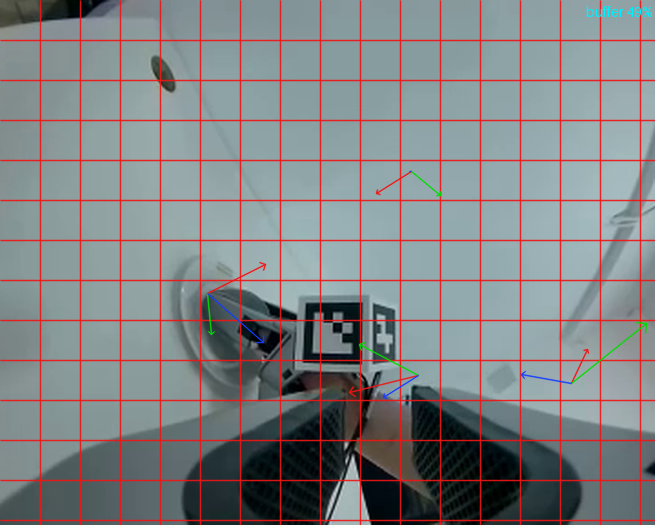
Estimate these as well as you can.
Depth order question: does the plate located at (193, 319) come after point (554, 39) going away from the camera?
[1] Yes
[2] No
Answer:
2
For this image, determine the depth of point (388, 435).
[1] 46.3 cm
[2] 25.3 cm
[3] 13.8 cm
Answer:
2
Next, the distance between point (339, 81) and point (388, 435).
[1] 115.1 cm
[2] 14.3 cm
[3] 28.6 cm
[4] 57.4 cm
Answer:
4
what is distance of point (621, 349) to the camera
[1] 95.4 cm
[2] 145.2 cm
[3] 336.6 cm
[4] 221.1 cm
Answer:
2
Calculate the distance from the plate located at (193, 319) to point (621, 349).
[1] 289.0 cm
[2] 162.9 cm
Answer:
1
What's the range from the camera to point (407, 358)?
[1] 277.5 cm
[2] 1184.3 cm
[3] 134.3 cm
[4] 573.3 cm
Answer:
3
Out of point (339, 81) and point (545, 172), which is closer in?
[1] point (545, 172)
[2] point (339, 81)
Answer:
2
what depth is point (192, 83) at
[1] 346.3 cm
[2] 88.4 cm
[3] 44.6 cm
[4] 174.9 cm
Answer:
3
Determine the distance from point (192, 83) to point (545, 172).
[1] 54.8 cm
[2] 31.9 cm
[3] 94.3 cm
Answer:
3
